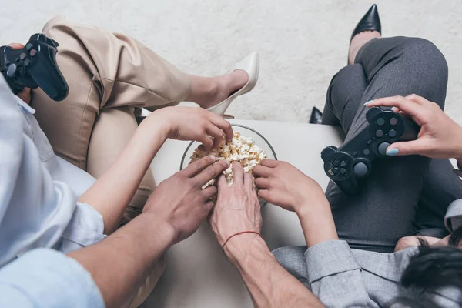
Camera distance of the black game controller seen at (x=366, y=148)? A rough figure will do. About 34 in from the camera.
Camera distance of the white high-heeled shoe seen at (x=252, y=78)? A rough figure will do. About 48 in from the camera.
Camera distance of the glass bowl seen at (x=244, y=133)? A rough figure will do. About 41 in from the camera.
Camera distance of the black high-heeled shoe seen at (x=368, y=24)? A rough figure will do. About 51 in from the camera.
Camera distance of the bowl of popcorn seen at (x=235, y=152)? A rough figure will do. About 37 in from the camera.
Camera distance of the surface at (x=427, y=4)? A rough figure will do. About 56 in from the camera.
